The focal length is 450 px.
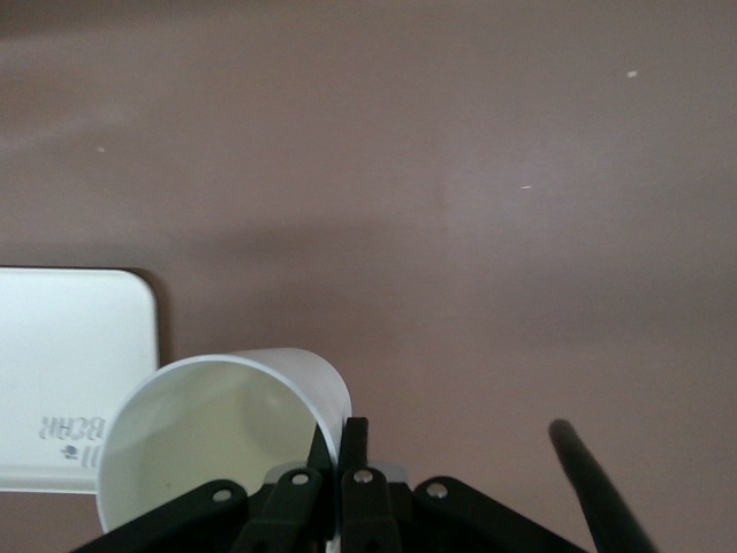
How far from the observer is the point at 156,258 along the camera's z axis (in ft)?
1.343

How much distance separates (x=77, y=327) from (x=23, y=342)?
57 millimetres

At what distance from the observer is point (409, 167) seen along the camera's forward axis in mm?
390

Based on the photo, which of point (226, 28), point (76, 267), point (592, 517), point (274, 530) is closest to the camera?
point (274, 530)

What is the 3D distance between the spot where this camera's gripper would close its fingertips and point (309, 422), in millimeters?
61

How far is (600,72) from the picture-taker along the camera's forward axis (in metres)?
0.373

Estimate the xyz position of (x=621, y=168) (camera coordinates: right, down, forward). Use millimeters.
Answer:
(216, -95, 382)

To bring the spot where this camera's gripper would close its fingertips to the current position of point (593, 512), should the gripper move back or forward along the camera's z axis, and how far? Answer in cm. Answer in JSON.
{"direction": "forward", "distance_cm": 13.8}

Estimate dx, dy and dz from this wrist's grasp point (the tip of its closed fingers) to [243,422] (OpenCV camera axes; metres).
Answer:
(-0.050, 0.009, 0.048)

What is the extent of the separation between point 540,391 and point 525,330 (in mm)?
60

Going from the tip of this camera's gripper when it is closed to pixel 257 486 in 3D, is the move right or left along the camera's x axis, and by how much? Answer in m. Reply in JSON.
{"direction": "left", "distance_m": 0.041}

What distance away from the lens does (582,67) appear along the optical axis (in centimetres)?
37.3

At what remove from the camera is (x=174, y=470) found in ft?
0.571

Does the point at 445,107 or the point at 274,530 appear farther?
the point at 445,107

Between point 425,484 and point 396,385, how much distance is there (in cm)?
30.5

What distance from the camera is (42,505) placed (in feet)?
1.460

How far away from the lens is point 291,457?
0.216 metres

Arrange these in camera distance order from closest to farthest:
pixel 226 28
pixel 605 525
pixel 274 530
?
pixel 274 530 → pixel 605 525 → pixel 226 28

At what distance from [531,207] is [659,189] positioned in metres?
0.110

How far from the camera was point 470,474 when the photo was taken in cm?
42.2

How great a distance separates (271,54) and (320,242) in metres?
0.167

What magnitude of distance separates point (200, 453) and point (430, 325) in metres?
0.253

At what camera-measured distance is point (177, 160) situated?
1.303 ft

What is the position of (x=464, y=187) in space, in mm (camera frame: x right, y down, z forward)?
(82, -80, 390)

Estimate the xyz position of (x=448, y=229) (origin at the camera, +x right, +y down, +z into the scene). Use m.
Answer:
(0.068, -0.043, 0.395)
